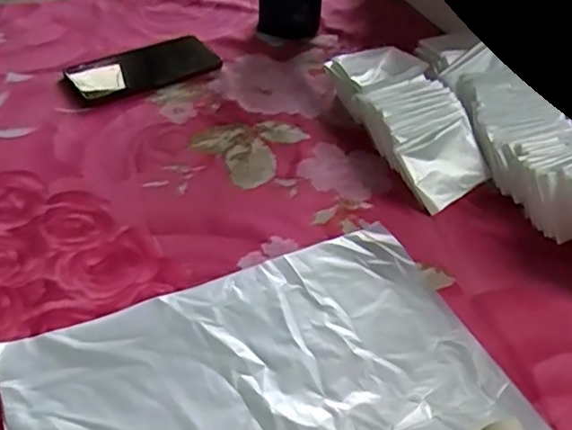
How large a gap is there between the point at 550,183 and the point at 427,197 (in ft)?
0.329

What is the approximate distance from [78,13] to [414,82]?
41.2cm

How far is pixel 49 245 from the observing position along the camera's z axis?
0.461m

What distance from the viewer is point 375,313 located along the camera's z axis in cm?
43.6

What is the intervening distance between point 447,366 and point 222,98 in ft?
1.160

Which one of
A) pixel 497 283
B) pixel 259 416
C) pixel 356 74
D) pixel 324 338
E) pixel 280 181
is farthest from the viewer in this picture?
pixel 356 74

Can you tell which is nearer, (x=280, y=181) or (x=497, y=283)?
(x=497, y=283)

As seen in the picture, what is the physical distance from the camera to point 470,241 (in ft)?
1.632

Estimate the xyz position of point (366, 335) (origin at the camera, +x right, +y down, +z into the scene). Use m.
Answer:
(0.058, 0.087, 0.421)

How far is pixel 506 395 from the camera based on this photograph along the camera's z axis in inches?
15.24

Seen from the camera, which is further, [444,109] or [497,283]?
[444,109]

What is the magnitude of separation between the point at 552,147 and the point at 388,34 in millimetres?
287

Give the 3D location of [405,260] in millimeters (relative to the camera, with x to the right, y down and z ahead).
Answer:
(95, 36, 464)

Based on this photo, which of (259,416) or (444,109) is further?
(444,109)

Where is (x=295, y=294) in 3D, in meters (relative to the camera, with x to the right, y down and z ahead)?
(0.007, 0.060, 0.441)

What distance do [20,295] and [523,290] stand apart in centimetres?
38.6

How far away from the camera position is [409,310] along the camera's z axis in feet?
1.431

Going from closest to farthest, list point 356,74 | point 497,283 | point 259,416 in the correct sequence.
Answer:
point 259,416, point 497,283, point 356,74

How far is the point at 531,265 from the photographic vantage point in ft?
1.582

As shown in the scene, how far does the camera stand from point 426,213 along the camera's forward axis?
0.514 metres

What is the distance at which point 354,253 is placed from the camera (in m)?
0.472

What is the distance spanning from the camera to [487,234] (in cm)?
50.2

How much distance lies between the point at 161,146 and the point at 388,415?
0.320 metres
